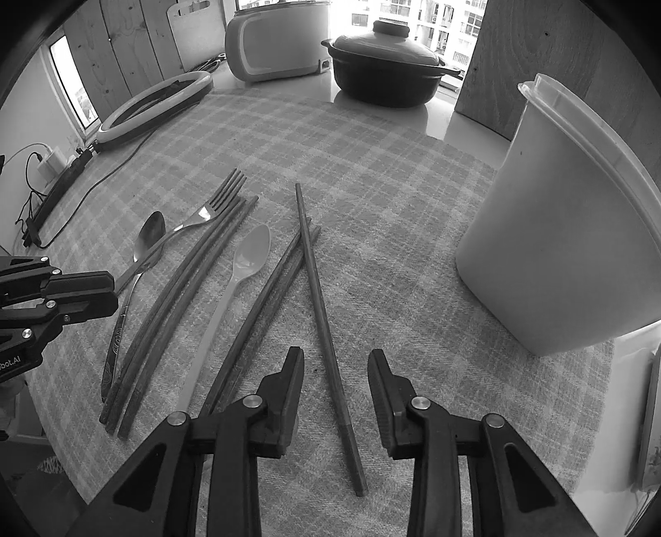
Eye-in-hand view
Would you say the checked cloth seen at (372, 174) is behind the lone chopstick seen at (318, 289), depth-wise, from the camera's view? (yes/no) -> Yes
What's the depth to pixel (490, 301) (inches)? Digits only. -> 5.9
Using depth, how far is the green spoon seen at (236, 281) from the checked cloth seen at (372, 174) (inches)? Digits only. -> 5.8
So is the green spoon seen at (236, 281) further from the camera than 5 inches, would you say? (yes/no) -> Yes
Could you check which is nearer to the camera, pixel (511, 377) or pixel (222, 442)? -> pixel (222, 442)
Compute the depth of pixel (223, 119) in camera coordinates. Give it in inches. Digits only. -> 10.2
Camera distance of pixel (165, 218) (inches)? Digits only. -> 7.5
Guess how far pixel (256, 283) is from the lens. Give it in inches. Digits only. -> 6.5
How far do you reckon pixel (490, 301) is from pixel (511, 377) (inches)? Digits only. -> 2.3
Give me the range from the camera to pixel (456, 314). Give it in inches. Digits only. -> 6.2
